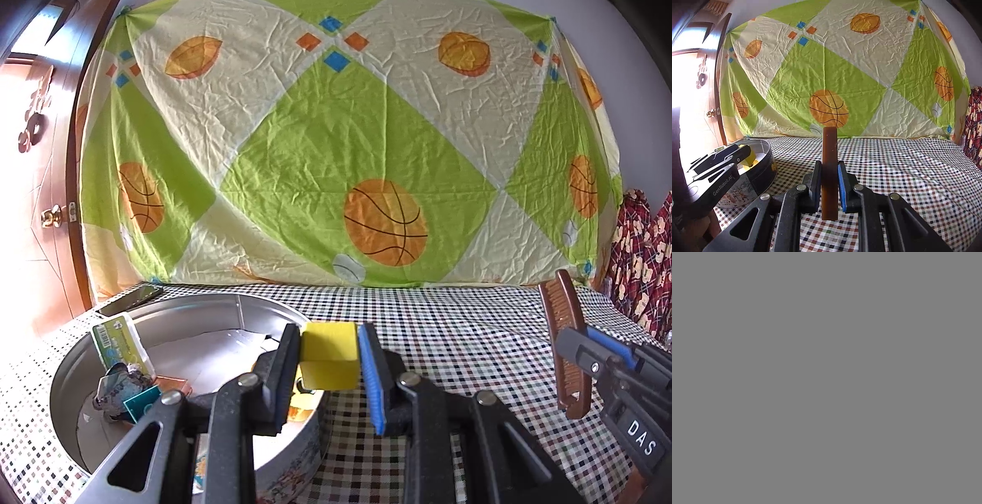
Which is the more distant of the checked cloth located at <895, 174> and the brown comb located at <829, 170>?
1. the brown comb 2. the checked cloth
2
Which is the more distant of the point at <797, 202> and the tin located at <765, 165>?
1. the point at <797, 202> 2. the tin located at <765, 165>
2
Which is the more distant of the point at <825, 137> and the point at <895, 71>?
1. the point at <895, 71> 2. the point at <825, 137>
1
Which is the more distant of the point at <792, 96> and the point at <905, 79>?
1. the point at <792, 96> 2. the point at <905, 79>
1
